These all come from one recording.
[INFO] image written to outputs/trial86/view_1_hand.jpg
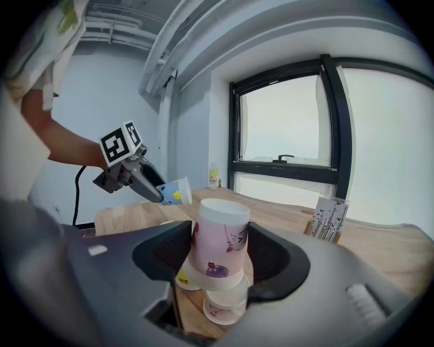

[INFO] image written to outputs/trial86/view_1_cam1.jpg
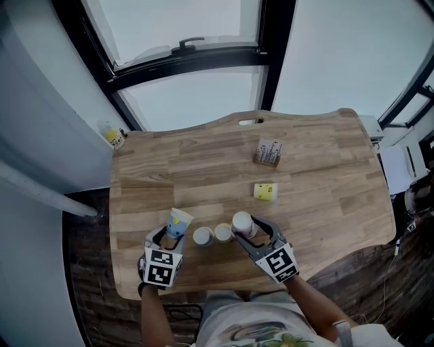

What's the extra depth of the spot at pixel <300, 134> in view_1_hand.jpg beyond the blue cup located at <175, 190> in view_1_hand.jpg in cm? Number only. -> 39.2
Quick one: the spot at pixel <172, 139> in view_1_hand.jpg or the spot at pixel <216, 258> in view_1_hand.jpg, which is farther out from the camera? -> spot at pixel <172, 139> in view_1_hand.jpg
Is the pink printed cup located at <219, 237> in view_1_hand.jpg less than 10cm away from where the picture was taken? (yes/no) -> yes
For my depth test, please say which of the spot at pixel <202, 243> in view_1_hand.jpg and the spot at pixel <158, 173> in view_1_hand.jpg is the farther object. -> spot at pixel <158, 173> in view_1_hand.jpg
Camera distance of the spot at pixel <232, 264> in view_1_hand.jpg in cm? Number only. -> 7.2
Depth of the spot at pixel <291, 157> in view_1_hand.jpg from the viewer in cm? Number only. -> 69.7
